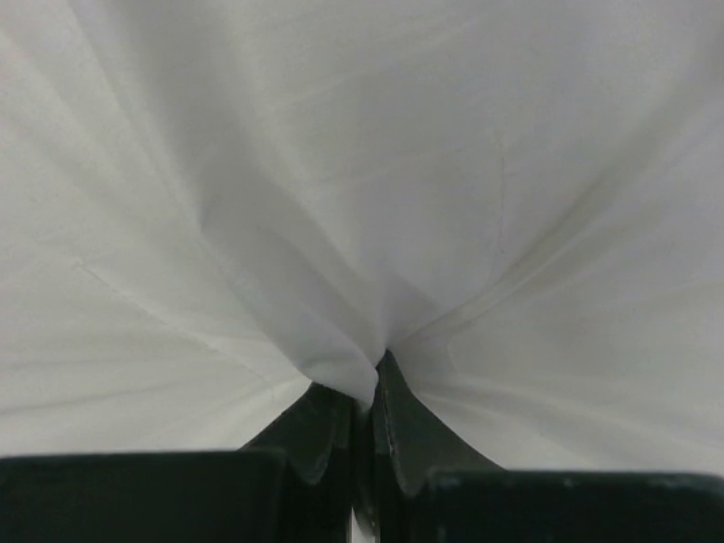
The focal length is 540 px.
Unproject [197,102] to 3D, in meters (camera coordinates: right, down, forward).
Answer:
(-0.043, -0.044, 0.143)

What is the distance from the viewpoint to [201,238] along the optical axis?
0.155 metres

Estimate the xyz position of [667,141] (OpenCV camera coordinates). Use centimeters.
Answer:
(8.4, -3.6, 14.7)

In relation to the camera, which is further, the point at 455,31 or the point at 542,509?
the point at 455,31

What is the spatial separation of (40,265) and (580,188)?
162 millimetres

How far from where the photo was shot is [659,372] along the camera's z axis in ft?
0.547

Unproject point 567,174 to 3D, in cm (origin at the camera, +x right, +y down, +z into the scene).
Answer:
(5.6, -2.7, 14.8)

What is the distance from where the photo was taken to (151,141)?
0.146 meters

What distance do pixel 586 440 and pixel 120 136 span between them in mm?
168

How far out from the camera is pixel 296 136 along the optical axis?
0.146 metres

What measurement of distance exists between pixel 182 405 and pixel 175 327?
0.092ft

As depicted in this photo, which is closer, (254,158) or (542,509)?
(542,509)

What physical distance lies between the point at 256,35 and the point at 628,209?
111 mm

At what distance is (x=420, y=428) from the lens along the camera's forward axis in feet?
0.289

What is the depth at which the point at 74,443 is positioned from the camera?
7.02 inches

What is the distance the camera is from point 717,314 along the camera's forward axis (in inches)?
6.37

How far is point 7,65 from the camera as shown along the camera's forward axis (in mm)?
146

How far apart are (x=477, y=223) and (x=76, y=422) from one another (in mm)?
148

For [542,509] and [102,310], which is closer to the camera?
[542,509]

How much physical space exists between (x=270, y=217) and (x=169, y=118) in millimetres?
37

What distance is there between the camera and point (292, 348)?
15.4 centimetres
